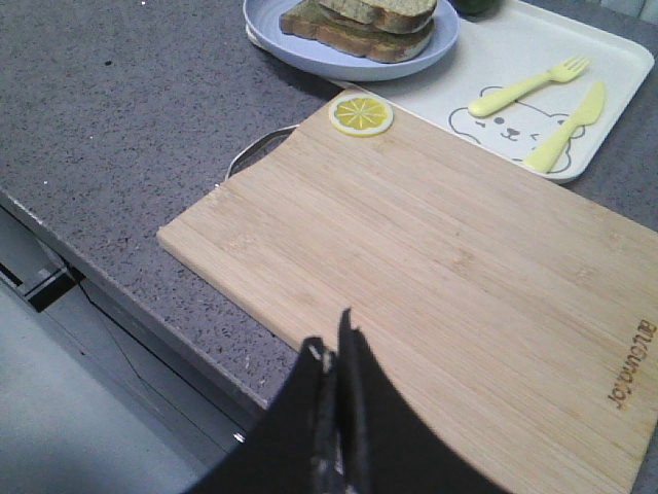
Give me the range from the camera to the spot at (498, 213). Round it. Approximately 15 inches.
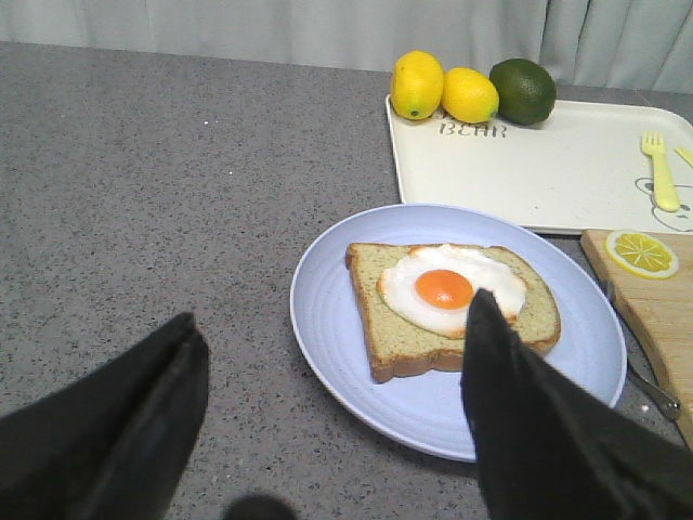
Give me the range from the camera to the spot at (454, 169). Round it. Approximately 22 inches.
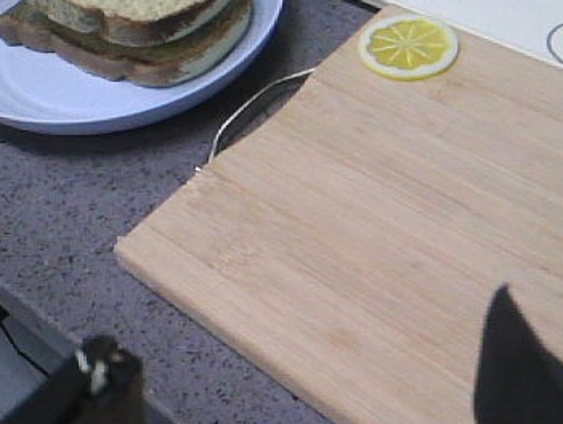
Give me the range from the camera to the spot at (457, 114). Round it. Approximately 17 inches.
